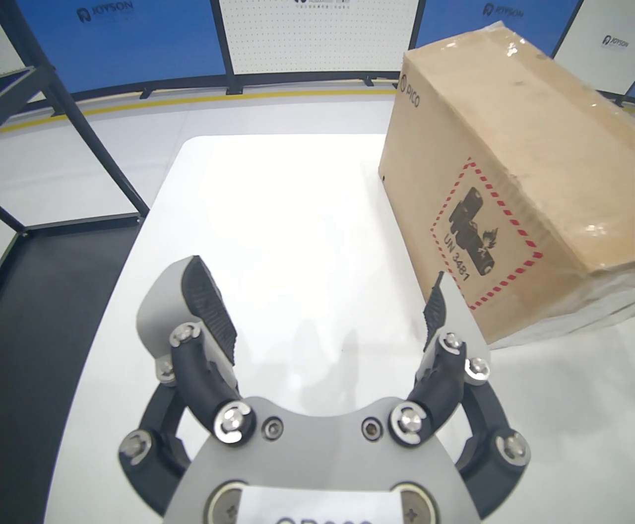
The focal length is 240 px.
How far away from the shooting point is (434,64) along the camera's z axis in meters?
0.221

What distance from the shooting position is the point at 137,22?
55.85 inches

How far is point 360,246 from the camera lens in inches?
12.20

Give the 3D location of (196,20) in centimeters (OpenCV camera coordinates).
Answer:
(-88.3, -166.1, 148.9)

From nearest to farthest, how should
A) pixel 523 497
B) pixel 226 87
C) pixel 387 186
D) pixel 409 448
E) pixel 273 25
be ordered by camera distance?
pixel 409 448, pixel 523 497, pixel 387 186, pixel 273 25, pixel 226 87

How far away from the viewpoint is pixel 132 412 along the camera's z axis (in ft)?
0.651

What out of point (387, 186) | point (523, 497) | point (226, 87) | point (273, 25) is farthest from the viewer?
point (226, 87)

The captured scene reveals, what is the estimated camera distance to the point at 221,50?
1669mm

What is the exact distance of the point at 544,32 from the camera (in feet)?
5.776

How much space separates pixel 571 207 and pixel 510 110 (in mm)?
99

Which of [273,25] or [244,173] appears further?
[273,25]

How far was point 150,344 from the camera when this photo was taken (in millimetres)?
79

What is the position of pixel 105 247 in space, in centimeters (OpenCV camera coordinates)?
(-52.8, -3.6, 54.6)

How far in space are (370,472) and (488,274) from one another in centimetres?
16.1

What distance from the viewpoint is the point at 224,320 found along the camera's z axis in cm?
10.6

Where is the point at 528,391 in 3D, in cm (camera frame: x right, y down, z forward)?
(20.2, 12.8, 22.0)

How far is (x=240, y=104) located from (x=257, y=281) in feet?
6.690

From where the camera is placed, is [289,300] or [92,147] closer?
[289,300]

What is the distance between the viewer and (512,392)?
22.0 cm

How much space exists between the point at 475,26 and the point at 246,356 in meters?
2.858

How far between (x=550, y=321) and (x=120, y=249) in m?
0.755

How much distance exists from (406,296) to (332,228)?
13.1cm

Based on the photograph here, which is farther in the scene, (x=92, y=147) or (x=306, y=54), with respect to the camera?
(x=306, y=54)
